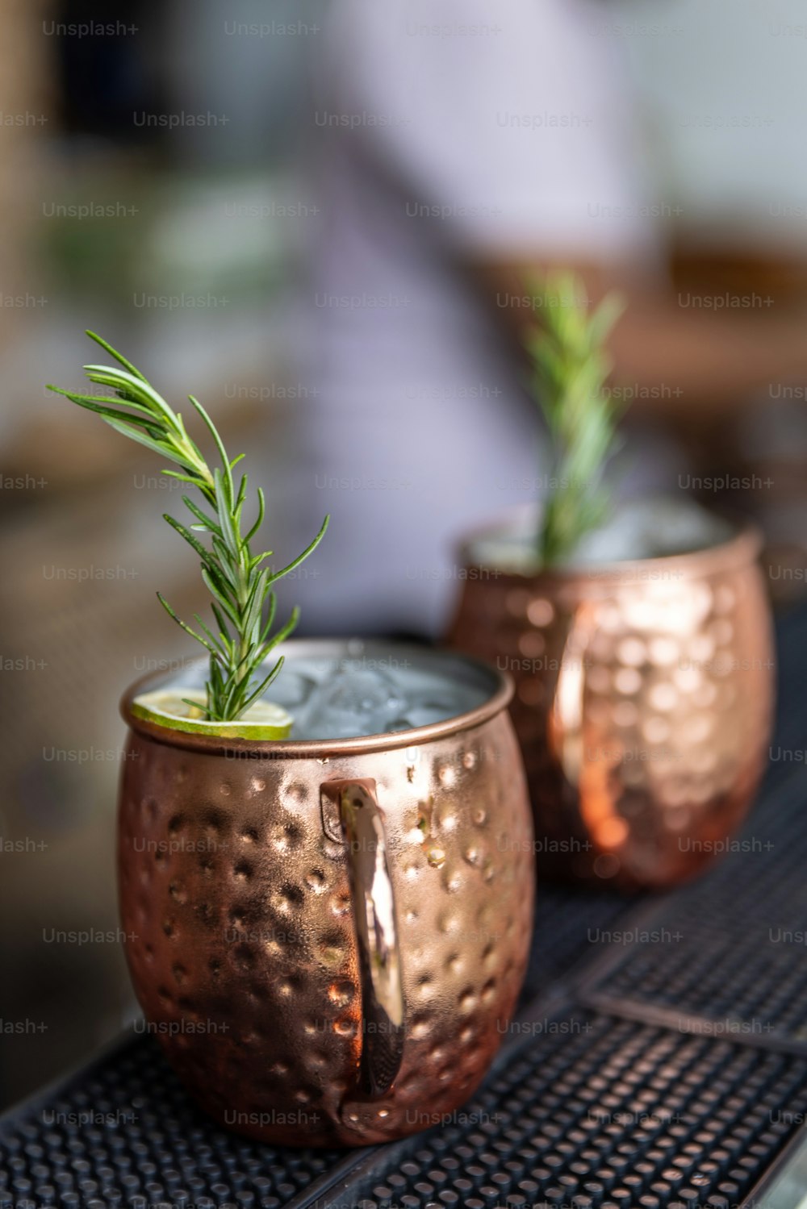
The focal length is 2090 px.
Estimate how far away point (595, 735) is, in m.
0.55
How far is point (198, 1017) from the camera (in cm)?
45.0
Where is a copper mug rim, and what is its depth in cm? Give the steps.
Pixel: (331, 744)
Opposite edges: (127, 726), (512, 689)
Apparent size = sqrt((512 - 127)**2 + (726 - 689)**2) = 387 px
Real size ~ 8.3 cm
Distance = focal length * real size / apparent size = 2090 * 8.3 / 387 = 44.8 cm
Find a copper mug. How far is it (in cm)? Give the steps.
Pixel: (329, 911)
Opposite edges: (275, 1140), (391, 647)
Apparent size = sqrt((391 - 275)**2 + (1140 - 647)**2) = 506 px
Real size ~ 10.8 cm
Distance = focal length * real size / apparent size = 2090 * 10.8 / 506 = 44.6 cm
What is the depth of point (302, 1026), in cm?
44.0
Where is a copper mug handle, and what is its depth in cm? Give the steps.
Pixel: (370, 926)
Opposite edges: (353, 781), (387, 1090)
Apparent size = sqrt((387 - 353)**2 + (1090 - 781)**2) = 311 px
Real size ~ 6.4 cm
Distance = focal length * real size / apparent size = 2090 * 6.4 / 311 = 43.0 cm
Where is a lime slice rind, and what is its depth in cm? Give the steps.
Pixel: (184, 723)
Opposite edges: (132, 705), (290, 728)
Apparent size = sqrt((290 - 132)**2 + (728 - 705)**2) = 160 px
Real size ~ 3.5 cm
Distance = focal length * real size / apparent size = 2090 * 3.5 / 160 = 45.7 cm
